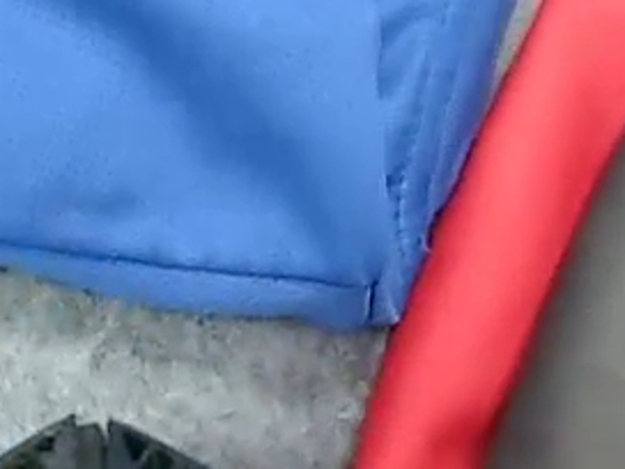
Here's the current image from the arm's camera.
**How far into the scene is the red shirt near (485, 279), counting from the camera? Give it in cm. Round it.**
19 centimetres

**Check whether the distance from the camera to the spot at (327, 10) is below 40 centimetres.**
yes

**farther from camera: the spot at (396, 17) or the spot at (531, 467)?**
the spot at (396, 17)

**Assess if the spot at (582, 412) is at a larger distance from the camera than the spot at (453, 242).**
no

